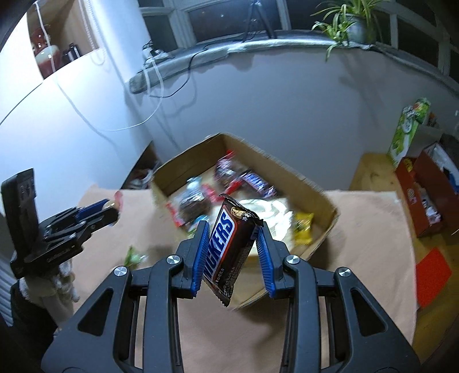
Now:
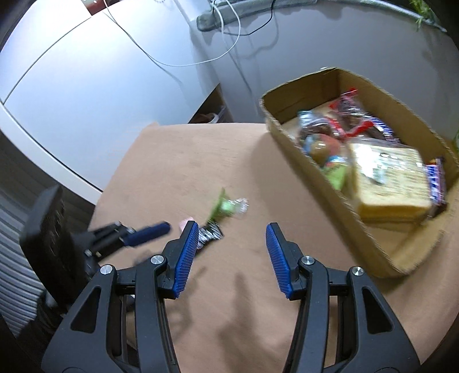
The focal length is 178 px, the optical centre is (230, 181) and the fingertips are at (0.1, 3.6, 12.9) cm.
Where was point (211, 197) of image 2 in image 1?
[125, 251]
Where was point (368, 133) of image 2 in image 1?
[244, 189]
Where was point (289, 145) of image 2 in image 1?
[169, 217]
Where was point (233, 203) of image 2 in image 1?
[138, 257]
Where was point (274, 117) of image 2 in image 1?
[162, 191]
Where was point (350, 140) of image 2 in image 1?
[219, 202]
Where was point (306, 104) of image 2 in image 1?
[196, 170]
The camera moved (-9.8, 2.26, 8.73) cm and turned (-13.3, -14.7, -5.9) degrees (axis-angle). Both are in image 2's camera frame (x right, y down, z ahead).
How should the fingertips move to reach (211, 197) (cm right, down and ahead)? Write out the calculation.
In image 1: (125, 251)
Lens distortion: too large to triangulate
Estimated depth ≈ 24.2 cm
Right of the camera = (x - centre x) · depth / focal length = (211 - 230) · 24.2 / 178 = -2.6 cm
Down from the camera = (y - centre y) · depth / focal length = (197 - 181) · 24.2 / 178 = 2.2 cm
From the fingertips = (right, down, depth) - fingertips = (-2.6, 2.2, 24.2) - (0.1, 3.6, 12.9) = (-2.7, -1.4, 11.3) cm
Would the fingertips close on that exact spot? no
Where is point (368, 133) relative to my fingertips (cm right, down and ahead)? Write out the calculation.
In image 1: (244, 189)
Lens distortion: too large to triangulate
Estimated depth ≈ 19.1 cm
Right of the camera ≈ 19.9 cm
Down from the camera ≈ -6.8 cm
From the fingertips = (right, down, depth) - fingertips = (19.9, -6.8, 19.1) - (0.1, 3.6, 12.9) = (19.8, -10.4, 6.2) cm
Would the fingertips close on that exact spot? no
